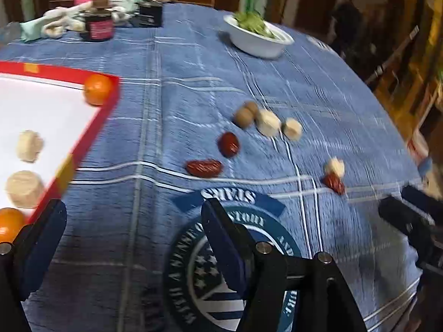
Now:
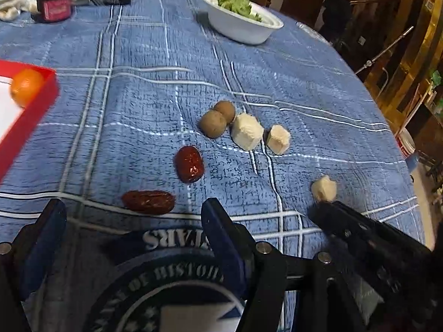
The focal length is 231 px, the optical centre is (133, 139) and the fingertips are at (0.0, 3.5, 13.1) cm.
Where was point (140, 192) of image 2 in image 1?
[198, 161]
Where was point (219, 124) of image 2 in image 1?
[247, 117]
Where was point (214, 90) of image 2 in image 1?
[241, 94]
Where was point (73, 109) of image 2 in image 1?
[135, 108]
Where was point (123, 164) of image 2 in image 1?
[182, 144]
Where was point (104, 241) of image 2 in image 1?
[174, 196]
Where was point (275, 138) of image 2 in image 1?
[291, 128]
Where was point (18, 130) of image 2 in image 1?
[97, 120]
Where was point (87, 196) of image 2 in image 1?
[159, 164]
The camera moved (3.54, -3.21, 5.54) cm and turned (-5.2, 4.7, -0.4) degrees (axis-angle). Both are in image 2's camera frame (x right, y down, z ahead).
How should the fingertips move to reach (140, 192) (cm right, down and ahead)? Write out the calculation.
In image 1: (198, 161)
Lens distortion: small
With the camera's turn undone = (198, 161) rotated by (5.2, -4.7, 0.4) degrees = (178, 140)
Disparity in y = 140 - 192 = -52 px
Pixels from centre = 140 - 139 = 1 px
Depth = (focal length * move down - pixels from centre * move ahead) / disparity = (231 * (-3.21) - 1 * 5.54) / (-52) = (-741.51 - 5.54) / (-52) = -747.05 / (-52) = 14.4 cm
Right of the camera = (x - centre x) * depth / focal length = (140 - 133) * 14.4 / 231 = 0.4 cm
Down from the camera = (y - centre y) * depth / focal length = (192 - 139) * 14.4 / 231 = 3.3 cm
Offset = (right, down, depth) - fingertips = (0.4, 3.3, 14.4) - (0.0, 3.5, 13.1) = (0.4, -0.2, 1.3) cm
Between the fingers? maybe
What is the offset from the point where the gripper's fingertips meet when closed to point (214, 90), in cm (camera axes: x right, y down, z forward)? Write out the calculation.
In image 1: (241, 94)
Lens distortion: too large to triangulate
Estimated depth ≈ 22.7 cm
Right of the camera ≈ 8.5 cm
Down from the camera ≈ -5.1 cm
Offset = (right, down, depth) - fingertips = (8.5, -5.1, 22.7) - (0.0, 3.5, 13.1) = (8.5, -8.6, 9.6) cm
Between the fingers? no
